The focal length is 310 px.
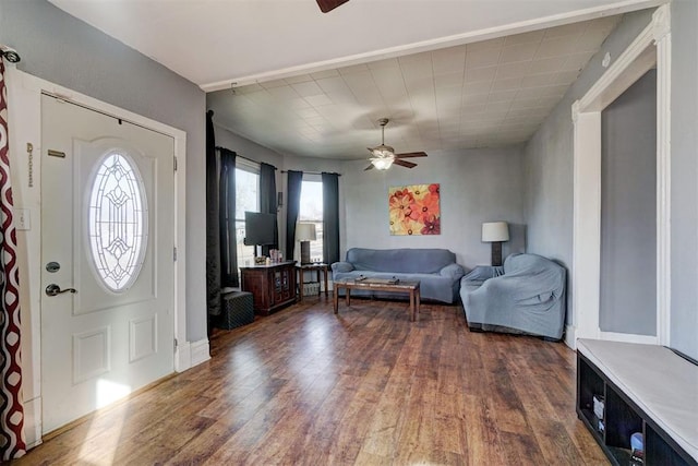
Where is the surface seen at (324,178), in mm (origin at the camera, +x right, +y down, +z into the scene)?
(-506, -1125, 6320)

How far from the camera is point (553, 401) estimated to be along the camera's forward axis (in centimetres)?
216

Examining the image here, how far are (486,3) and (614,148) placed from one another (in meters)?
2.20

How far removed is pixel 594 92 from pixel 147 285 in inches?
163

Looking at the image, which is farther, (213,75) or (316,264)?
(316,264)

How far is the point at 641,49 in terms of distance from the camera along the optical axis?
201cm

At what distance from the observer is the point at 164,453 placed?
5.51ft

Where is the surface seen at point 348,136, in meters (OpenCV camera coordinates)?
(-0.01, -1.55, 4.96)

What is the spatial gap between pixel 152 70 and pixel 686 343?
392 centimetres

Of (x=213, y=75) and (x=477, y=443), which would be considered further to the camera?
(x=213, y=75)

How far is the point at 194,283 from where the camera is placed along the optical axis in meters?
2.91

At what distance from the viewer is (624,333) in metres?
2.96

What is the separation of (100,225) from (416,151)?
505cm

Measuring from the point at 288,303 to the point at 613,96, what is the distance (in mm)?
4822

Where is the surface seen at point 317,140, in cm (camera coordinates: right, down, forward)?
(-52, -156, 516)

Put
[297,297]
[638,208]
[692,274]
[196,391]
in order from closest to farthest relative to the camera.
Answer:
[692,274] → [196,391] → [638,208] → [297,297]

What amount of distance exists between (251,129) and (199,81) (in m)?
1.88

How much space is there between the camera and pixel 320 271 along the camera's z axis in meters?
6.29

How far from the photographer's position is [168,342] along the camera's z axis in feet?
8.58

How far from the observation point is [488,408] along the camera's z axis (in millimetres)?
2082

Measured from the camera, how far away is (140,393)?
2338mm

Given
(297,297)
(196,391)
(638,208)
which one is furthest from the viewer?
(297,297)

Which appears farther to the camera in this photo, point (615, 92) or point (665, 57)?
point (615, 92)
